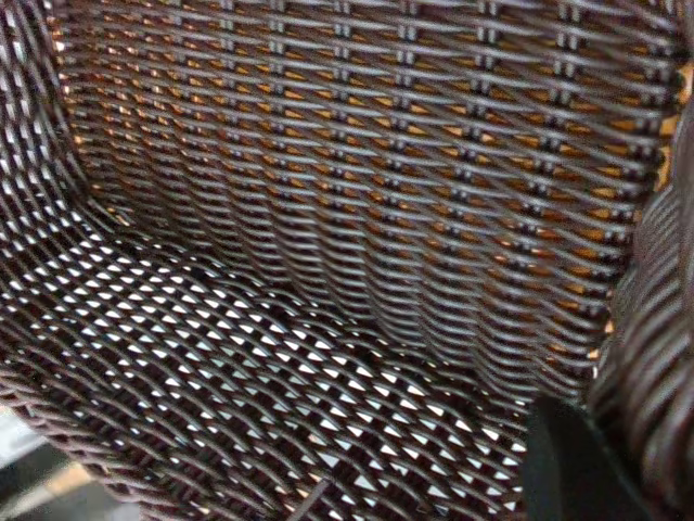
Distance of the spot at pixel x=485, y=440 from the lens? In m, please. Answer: About 0.235 m.
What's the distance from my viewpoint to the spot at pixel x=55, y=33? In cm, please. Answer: 32.2 cm.
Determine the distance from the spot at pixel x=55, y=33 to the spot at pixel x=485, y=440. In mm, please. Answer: I'd say 272 mm.
